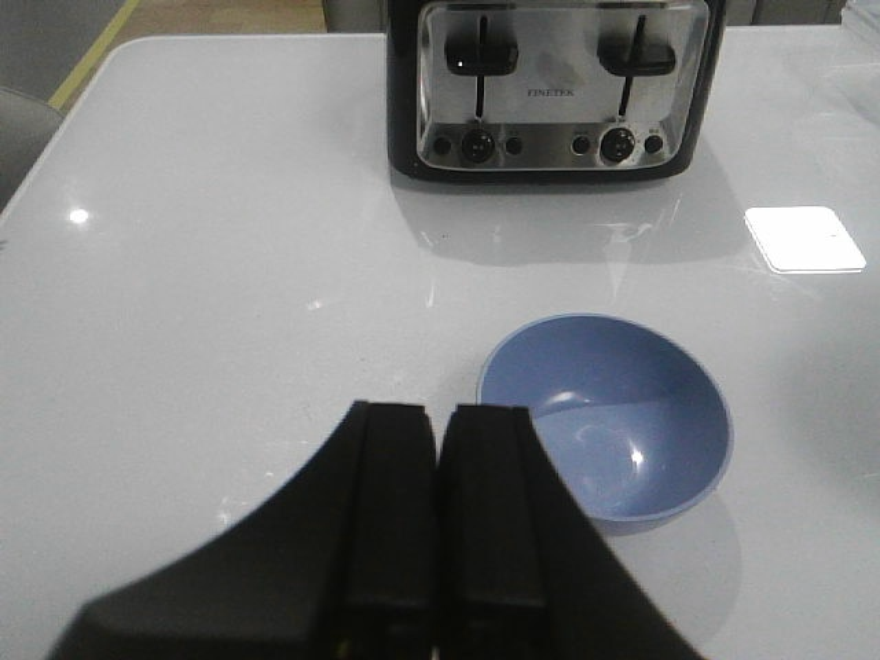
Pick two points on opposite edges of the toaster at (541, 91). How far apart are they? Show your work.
Actual span ~ 25.5 cm
Edge pixels: (388, 91), (708, 91)
Span in pixels = 708 - 388 = 320 px
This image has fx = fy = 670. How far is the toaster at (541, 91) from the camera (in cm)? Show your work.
Depth = focal length * actual span / span in pixels = 670 * 25.5 / 320 = 53.4 cm
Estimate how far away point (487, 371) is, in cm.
38.3
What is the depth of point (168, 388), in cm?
44.5
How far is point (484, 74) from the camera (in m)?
0.503
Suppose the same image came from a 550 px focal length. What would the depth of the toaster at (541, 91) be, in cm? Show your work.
Depth = focal length * actual span / span in pixels = 550 * 25.5 / 320 = 43.8 cm
